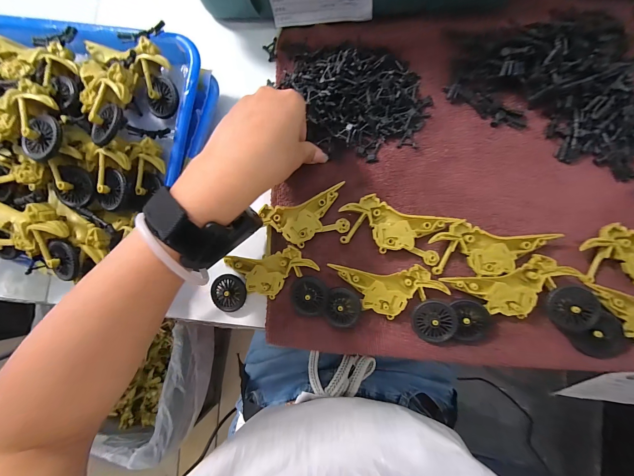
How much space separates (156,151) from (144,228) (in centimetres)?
12.9

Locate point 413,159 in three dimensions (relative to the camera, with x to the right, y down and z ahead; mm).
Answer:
(96, -78, 270)

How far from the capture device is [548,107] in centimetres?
25.7

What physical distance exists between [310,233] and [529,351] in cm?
22.1

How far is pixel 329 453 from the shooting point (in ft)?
0.805

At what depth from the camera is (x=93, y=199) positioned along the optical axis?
0.251 metres

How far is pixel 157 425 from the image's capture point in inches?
28.04

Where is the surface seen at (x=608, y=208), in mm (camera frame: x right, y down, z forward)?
(263, -26, 244)

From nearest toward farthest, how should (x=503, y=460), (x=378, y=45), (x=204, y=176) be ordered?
(x=204, y=176) < (x=378, y=45) < (x=503, y=460)

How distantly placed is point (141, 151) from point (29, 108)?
0.083 metres

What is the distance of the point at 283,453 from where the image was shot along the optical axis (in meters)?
0.234

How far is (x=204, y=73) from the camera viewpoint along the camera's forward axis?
0.923 ft

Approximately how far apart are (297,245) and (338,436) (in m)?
0.189

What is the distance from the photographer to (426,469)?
24.2 cm

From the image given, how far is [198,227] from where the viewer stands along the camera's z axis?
0.567ft

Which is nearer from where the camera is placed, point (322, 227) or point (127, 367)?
point (127, 367)

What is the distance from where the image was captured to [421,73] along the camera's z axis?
11.00 inches

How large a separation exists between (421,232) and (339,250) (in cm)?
8.0

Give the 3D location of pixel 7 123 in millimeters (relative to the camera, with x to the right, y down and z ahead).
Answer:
(-261, -97, 228)

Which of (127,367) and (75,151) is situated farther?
(75,151)

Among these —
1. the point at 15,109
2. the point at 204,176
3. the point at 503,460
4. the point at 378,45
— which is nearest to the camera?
the point at 204,176

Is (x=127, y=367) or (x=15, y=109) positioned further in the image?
(x=15, y=109)

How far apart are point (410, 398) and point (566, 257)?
10.14 inches
